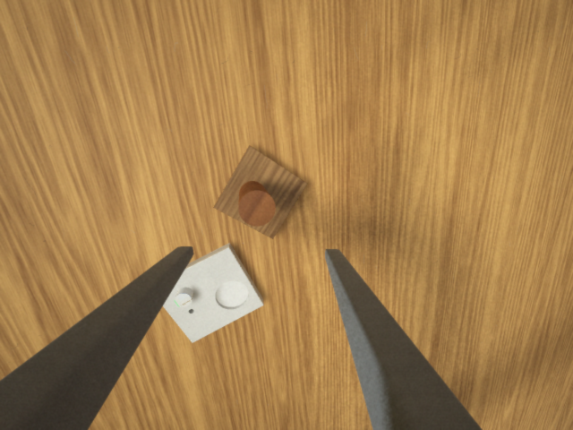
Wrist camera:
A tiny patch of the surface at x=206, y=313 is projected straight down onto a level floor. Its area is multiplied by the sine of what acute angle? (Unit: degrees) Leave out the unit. 90
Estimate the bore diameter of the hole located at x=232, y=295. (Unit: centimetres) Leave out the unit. 3.2
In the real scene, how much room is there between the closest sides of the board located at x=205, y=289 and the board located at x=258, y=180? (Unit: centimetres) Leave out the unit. 2.6
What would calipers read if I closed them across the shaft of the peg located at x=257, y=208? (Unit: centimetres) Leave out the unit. 2.3
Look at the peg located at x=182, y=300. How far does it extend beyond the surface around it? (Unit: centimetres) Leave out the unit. 0.9
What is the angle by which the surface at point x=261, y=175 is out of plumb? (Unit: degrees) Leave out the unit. 90
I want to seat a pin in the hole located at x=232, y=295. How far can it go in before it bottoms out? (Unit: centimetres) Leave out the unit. 0.4
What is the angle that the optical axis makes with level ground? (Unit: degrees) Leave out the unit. 71
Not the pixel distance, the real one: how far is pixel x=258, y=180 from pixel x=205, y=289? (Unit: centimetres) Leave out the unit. 11.5
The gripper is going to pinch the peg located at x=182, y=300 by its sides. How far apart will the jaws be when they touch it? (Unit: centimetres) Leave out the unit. 1.4
